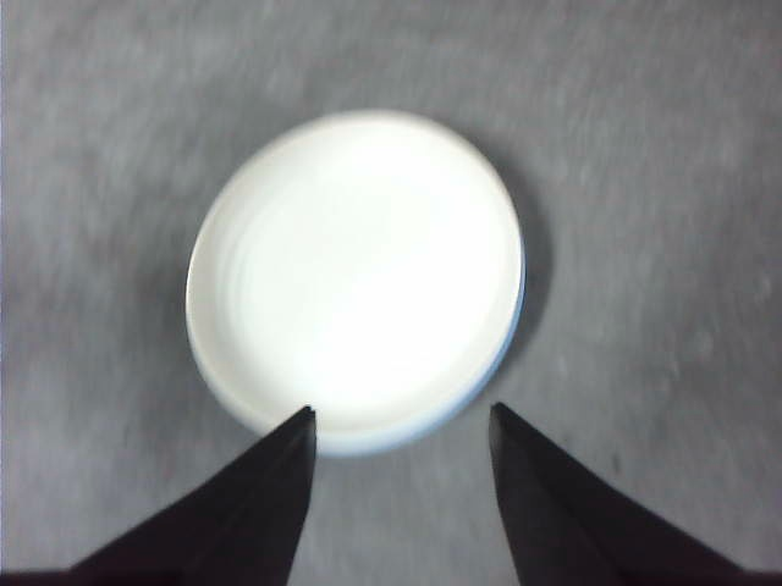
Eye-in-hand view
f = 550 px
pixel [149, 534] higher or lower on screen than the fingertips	lower
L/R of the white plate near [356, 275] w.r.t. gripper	left
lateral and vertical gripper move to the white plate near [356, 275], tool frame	3 cm to the left / 4 cm down
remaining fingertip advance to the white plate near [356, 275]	22 cm
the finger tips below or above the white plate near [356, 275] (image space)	below
